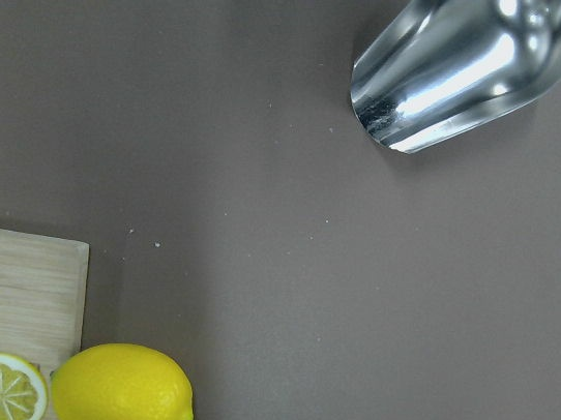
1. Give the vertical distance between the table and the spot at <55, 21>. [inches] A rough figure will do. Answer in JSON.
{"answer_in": 0}
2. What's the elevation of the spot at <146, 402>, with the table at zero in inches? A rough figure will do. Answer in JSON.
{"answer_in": 2}
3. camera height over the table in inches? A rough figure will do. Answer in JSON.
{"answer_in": 13}
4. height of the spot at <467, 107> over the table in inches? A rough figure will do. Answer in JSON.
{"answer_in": 1}
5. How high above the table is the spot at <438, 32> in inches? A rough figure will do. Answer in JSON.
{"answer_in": 1}
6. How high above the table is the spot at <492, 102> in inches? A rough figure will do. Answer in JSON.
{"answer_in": 1}
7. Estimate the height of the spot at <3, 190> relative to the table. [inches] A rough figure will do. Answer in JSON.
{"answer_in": 0}
